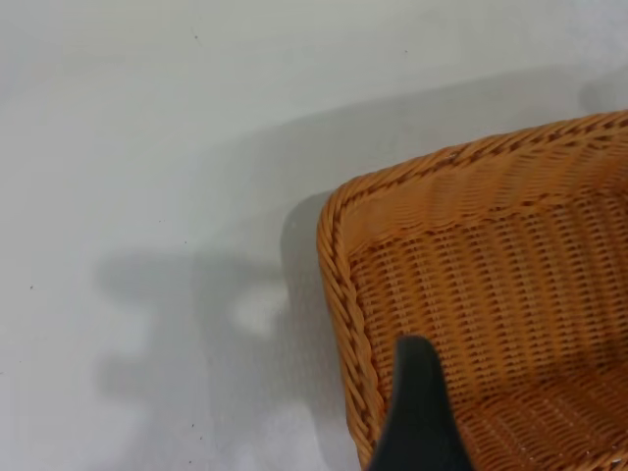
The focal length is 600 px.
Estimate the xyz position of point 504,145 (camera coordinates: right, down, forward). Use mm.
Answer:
(108, -57, 355)

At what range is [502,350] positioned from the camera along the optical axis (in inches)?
16.58

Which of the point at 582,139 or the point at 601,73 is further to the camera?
the point at 601,73

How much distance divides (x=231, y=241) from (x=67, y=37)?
0.566 ft

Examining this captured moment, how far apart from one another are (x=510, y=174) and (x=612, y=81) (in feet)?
0.55

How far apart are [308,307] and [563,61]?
0.908 ft

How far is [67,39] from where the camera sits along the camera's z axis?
0.40 meters

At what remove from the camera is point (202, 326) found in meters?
0.40

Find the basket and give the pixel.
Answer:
(492, 254)

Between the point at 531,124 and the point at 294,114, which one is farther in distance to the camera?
the point at 531,124

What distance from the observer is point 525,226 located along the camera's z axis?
43.4cm

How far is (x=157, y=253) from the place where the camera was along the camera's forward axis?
0.40 metres

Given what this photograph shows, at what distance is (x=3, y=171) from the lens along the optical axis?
0.39 m

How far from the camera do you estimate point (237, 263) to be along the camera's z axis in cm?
40.9

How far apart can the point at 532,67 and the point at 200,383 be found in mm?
339

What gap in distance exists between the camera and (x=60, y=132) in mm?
395

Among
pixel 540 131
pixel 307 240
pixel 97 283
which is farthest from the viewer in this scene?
pixel 307 240

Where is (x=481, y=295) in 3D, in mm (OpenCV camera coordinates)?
(112, 37, 420)
